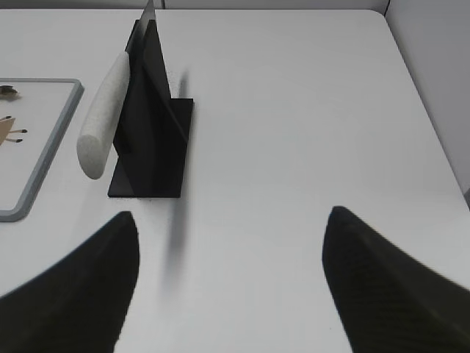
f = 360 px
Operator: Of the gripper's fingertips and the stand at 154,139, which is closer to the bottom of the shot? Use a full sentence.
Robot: The gripper's fingertips are nearer the bottom of the shot than the stand at 154,139.
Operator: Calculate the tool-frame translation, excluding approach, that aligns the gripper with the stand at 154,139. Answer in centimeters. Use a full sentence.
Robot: The sideways and vertical offset from the gripper's axis to the stand at 154,139 is 8.1 cm left and 6.8 cm down.
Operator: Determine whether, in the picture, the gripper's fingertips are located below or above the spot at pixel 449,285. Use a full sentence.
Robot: The gripper's fingertips appear above the spot at pixel 449,285 in the picture.
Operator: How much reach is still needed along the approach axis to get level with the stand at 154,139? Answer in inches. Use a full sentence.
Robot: Projected onto the approach axis, the distance from the fingertips to the stand at 154,139 comes to 10.9 in.
